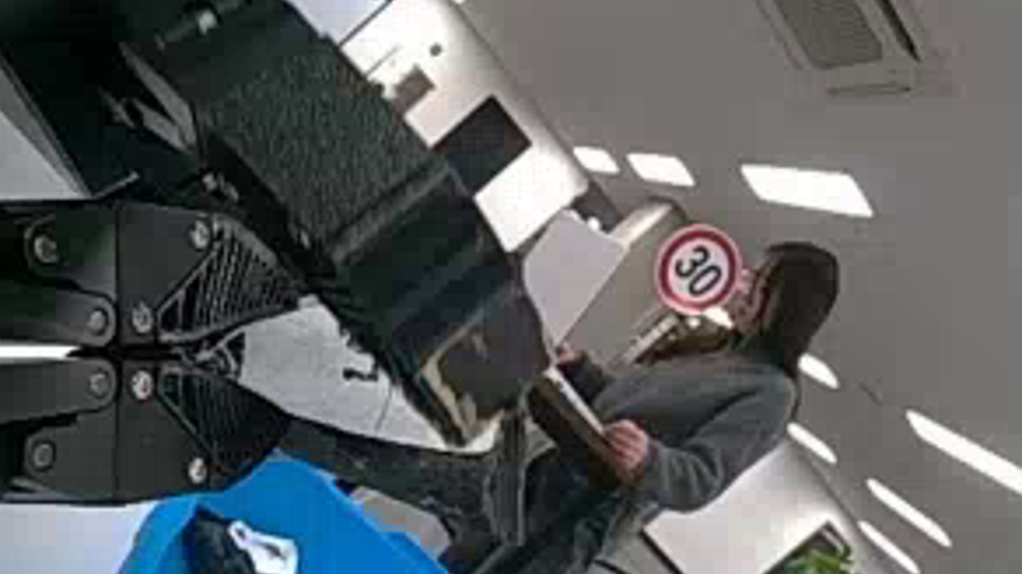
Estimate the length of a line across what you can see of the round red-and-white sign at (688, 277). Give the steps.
True size ≈ 45.7 cm
Opposite edges: (665, 301), (727, 240)
Size in pixels = √((727 - 665)² + (301 - 240)²) = 87 px
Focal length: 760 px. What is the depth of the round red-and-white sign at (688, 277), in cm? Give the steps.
Distance = focal length · true size / size in pixels = 760 · 45.7 / 87 = 399.2 cm
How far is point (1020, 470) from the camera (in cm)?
471.4
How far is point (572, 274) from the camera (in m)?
1.363
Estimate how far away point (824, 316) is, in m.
1.717
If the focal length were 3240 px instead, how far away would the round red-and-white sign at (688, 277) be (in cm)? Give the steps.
Distance = focal length · true size / size in pixels = 3240 · 45.7 / 87 = 1701.9 cm
